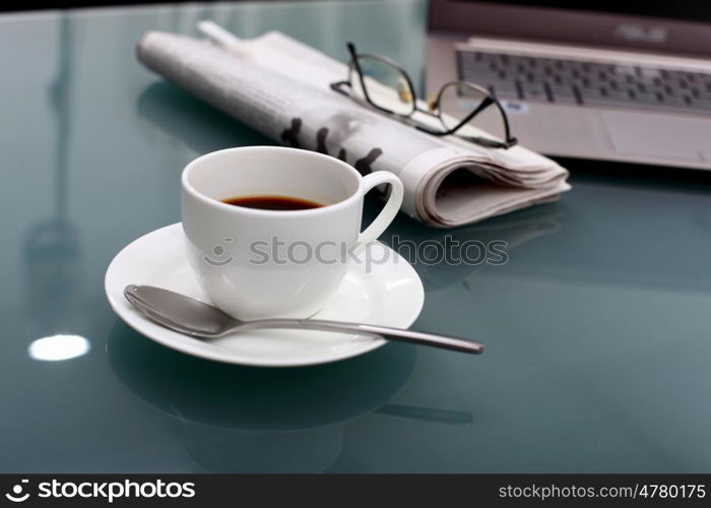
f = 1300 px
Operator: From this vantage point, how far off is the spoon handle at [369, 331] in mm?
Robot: About 582mm
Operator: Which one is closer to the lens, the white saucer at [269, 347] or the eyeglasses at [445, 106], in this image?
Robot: The white saucer
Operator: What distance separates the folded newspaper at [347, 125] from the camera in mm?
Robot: About 761mm
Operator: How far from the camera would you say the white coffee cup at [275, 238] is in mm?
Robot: About 577mm
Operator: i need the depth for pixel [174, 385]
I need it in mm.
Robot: About 589mm
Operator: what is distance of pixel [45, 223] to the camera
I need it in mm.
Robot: About 714mm
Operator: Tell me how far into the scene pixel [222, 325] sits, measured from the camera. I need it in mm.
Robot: About 599mm
